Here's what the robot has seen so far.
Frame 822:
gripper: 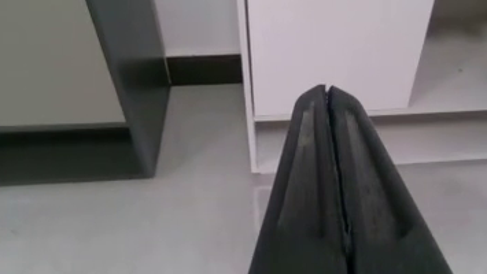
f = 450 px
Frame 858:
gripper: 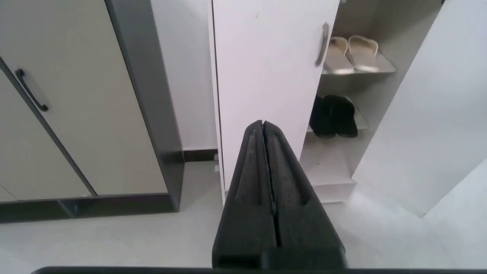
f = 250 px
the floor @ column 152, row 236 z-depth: 81.2 cm
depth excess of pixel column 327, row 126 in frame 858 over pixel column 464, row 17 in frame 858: 25.2 cm
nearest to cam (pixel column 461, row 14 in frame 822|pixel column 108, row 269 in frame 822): pixel column 108, row 269 in frame 822
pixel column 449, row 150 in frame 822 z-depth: 69.0 cm
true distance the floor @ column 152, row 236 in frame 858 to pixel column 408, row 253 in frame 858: 83.2 cm
